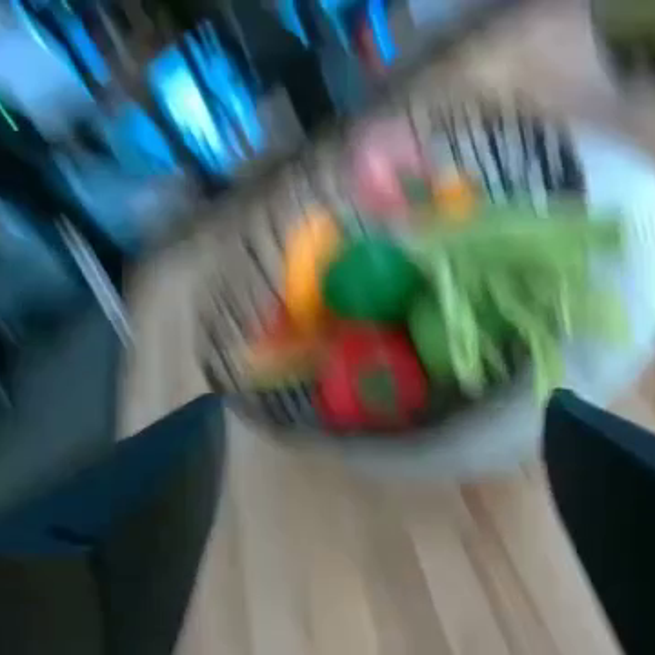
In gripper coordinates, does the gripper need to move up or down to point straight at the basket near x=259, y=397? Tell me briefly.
It's down in the gripper's frame.

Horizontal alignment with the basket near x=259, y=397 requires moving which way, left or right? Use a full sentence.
Compared with the jaws, the basket near x=259, y=397 is off to the left.

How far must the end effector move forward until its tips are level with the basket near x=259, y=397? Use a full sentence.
Ignoring sideways offset, the basket near x=259, y=397 is ahead of the fingertips along the approach axis by 331 millimetres.

